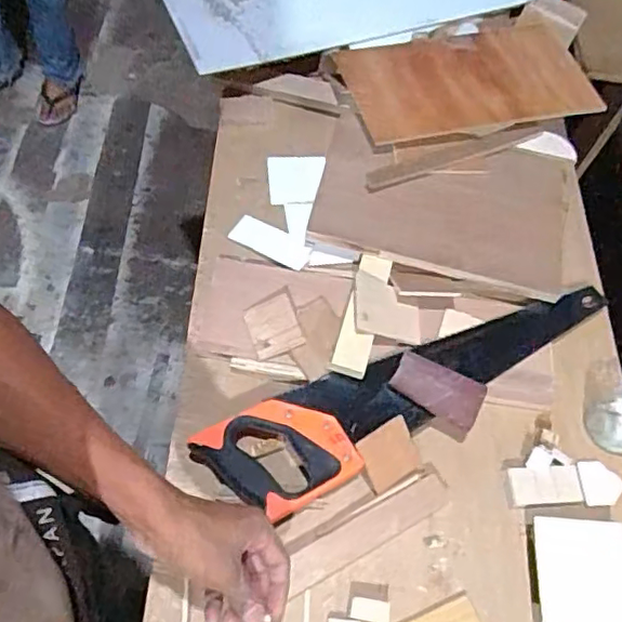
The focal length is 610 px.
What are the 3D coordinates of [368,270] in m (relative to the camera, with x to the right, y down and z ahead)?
(0.071, -0.050, 0.766)

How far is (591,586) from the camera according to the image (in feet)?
1.973

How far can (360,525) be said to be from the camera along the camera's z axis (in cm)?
62.2

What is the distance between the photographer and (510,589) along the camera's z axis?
0.618 meters

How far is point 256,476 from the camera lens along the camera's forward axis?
0.607m

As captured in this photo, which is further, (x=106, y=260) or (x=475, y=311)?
(x=106, y=260)

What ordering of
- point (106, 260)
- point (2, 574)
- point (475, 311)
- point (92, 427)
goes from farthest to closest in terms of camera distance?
point (106, 260) > point (475, 311) > point (92, 427) > point (2, 574)

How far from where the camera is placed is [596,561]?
61.2 centimetres

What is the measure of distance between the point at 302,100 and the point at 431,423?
49.6cm

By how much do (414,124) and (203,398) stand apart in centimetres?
47.0

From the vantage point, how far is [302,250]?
2.541ft

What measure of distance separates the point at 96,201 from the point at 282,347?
1172 mm

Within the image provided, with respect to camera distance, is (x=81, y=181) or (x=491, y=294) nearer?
(x=491, y=294)

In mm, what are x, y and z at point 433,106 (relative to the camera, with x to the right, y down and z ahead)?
(165, -276, 833)

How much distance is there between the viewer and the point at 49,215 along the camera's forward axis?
1642 millimetres

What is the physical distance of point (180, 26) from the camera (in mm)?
829

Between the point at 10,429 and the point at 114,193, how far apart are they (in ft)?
4.476

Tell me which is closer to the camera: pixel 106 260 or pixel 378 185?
pixel 378 185

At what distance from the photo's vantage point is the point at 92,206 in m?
1.657

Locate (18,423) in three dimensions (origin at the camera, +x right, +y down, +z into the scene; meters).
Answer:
(-0.205, 0.079, 0.426)

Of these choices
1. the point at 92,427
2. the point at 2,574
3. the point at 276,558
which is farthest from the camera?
the point at 276,558

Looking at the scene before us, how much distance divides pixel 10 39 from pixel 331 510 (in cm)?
164.2

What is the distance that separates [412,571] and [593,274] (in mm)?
455
